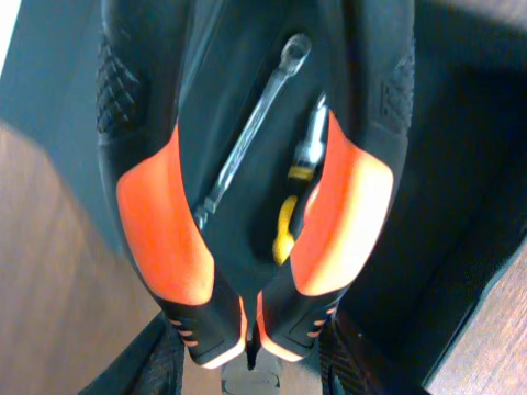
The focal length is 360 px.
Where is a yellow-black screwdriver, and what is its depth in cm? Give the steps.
Location: (303, 179)
Endpoints: (275, 261), (325, 105)
Apparent size = sqrt((325 - 275)^2 + (261 - 105)^2) = 164 px
Physical size: about 11.7 cm
Distance from the camera = focal length * physical size / apparent size = 360 * 11.7 / 164 = 25.7 cm
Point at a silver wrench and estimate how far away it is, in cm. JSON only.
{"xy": [299, 45], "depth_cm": 25.2}
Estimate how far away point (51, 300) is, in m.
0.353
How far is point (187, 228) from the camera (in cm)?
6.7
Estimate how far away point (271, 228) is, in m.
0.274
